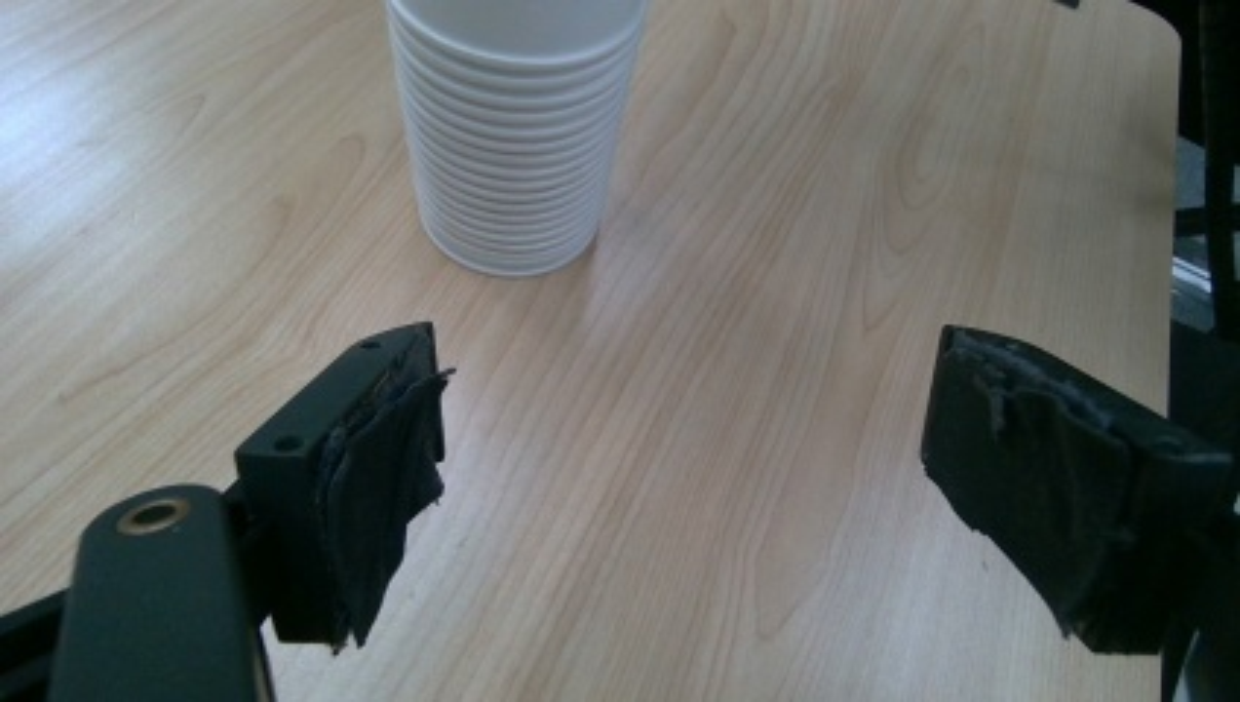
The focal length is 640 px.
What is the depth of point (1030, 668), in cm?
20.2
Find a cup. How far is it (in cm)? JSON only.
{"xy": [513, 65], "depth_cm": 16.0}
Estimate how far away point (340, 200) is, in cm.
24.5
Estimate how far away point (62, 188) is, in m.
0.228
